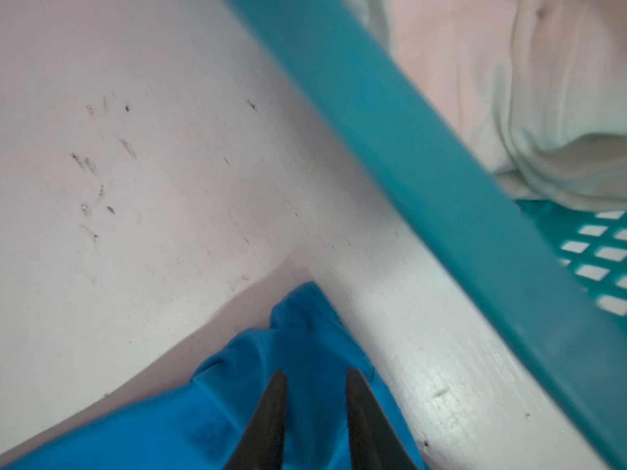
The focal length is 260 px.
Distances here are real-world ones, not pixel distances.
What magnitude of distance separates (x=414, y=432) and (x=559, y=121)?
150 mm

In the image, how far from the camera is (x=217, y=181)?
146 millimetres

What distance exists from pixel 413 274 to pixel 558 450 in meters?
0.113

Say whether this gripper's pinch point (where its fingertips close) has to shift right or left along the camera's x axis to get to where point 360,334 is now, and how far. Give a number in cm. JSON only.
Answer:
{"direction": "right", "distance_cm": 2.6}

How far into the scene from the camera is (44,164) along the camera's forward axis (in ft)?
0.492

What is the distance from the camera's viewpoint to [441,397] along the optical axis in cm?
14.0

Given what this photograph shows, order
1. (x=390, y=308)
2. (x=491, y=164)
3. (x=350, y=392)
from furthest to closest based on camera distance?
(x=390, y=308) > (x=491, y=164) > (x=350, y=392)

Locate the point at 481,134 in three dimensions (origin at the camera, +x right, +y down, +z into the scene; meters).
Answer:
(0.072, -0.040, 0.112)

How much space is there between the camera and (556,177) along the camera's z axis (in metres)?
0.119

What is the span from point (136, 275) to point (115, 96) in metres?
0.096

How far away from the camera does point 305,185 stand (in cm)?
14.4

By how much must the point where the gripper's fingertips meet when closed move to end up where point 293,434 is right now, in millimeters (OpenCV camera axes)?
(-7, 29, 17)

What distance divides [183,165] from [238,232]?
0.152 feet

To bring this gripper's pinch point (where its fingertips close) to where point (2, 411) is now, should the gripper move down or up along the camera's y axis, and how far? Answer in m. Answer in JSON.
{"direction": "down", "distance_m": 0.043}

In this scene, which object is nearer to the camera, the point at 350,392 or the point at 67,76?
the point at 350,392

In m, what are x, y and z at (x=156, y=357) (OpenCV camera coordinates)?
(-0.086, 0.063, 0.145)

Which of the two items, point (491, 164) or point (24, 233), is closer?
point (491, 164)

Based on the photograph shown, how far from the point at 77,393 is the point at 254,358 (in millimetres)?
108

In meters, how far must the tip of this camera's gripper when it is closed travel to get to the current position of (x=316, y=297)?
0.049

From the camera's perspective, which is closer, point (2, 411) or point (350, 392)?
point (350, 392)

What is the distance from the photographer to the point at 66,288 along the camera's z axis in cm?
14.8

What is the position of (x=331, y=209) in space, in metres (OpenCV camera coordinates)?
(0.010, -0.013, 0.143)

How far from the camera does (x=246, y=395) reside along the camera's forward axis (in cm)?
12.3

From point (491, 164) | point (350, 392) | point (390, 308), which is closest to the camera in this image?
point (350, 392)

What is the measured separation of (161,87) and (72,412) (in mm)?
178

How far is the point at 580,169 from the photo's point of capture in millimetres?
116

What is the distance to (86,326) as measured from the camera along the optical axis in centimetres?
14.7
